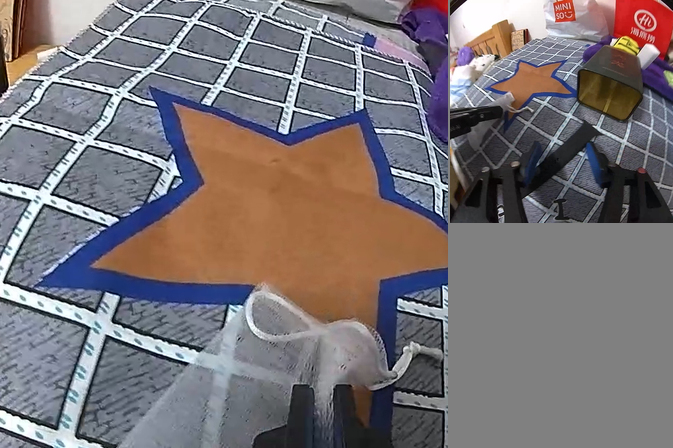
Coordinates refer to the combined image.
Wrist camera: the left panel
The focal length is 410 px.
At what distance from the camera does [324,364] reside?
130 mm

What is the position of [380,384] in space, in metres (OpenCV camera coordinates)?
(0.054, 0.056, 0.127)

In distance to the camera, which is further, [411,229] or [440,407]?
[411,229]

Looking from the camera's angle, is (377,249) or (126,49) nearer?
(377,249)

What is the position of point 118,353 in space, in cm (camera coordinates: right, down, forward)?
(-3.5, 3.9, 12.2)

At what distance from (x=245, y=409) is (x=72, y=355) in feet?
0.19

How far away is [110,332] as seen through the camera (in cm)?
12.6

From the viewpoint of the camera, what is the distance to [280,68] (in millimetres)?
256

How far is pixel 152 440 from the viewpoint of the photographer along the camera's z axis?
0.348 ft

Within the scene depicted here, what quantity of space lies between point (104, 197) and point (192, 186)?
3.8 centimetres

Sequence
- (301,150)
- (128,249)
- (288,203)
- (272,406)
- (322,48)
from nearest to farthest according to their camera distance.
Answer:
(272,406) → (128,249) → (288,203) → (301,150) → (322,48)

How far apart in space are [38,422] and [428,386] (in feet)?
0.45

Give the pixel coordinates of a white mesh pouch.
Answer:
(219, 416)

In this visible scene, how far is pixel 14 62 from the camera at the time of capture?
55.9 cm

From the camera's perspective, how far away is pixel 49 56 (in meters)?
0.22

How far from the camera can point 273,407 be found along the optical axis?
120 millimetres

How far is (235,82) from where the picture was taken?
0.779 ft

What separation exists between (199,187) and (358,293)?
0.08m
